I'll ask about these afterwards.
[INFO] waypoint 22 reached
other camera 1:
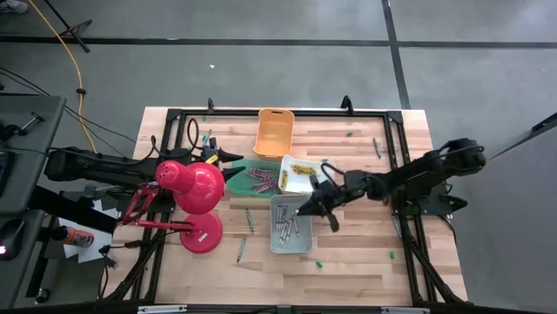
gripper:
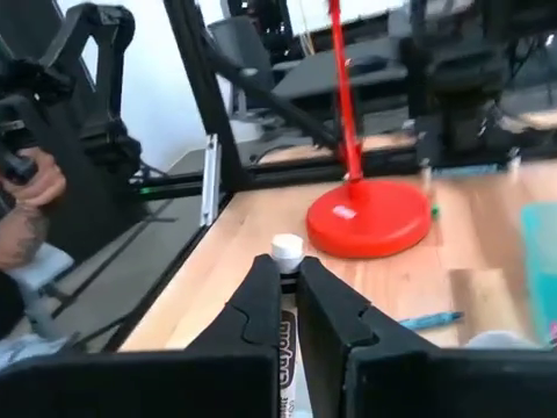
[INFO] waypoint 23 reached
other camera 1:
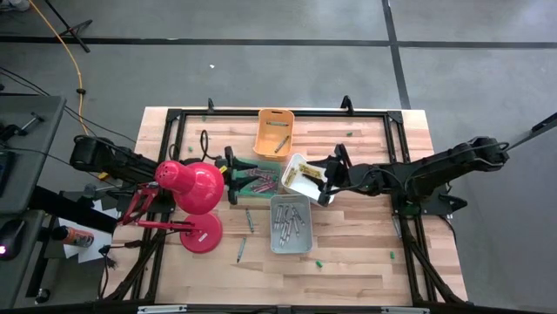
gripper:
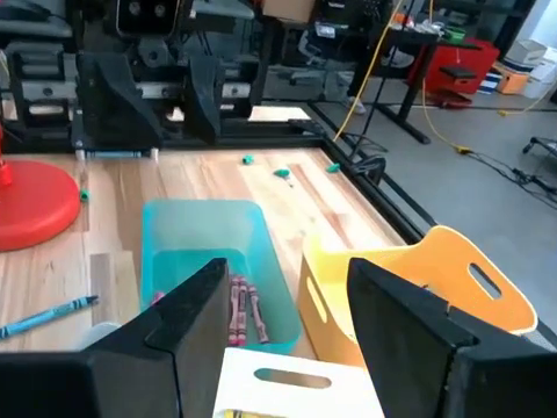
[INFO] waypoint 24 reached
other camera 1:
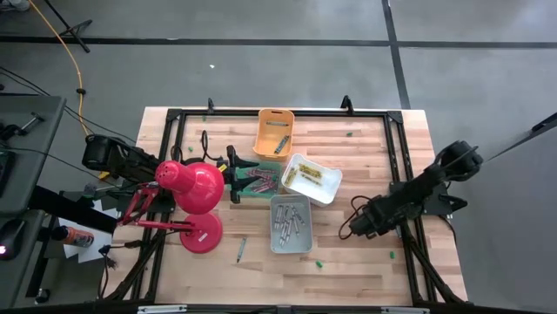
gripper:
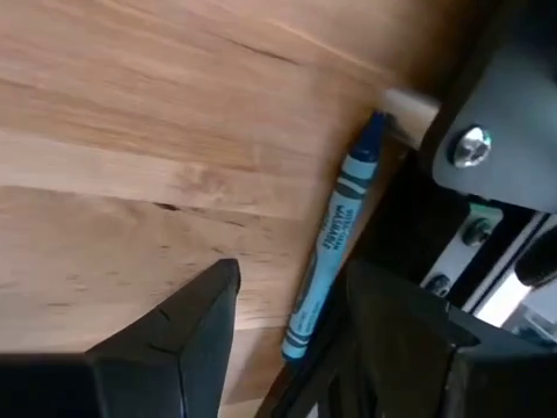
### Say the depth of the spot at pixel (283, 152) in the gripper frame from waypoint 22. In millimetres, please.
759

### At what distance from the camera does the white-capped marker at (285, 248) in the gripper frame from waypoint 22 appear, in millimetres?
98

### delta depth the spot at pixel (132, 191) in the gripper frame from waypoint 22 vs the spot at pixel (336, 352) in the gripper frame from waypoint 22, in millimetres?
670

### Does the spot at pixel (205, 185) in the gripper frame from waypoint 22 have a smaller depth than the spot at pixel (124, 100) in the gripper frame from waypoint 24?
nope

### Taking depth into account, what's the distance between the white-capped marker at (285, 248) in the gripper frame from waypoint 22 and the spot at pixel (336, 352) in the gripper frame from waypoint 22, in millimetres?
38

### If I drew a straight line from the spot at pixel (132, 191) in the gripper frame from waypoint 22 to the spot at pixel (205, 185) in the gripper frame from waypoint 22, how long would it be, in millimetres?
224

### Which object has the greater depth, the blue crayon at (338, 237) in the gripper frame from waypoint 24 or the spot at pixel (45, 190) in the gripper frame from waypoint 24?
blue crayon at (338, 237) in the gripper frame from waypoint 24

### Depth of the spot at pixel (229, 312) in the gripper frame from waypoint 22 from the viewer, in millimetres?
70

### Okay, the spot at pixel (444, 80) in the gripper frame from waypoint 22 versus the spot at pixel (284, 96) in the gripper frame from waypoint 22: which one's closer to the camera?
spot at pixel (444, 80) in the gripper frame from waypoint 22

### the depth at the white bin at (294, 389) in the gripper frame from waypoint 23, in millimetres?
286

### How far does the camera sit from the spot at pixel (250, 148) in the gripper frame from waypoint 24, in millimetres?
88

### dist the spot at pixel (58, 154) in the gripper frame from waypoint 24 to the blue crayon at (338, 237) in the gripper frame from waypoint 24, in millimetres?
76

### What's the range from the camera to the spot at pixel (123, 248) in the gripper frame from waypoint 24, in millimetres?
86

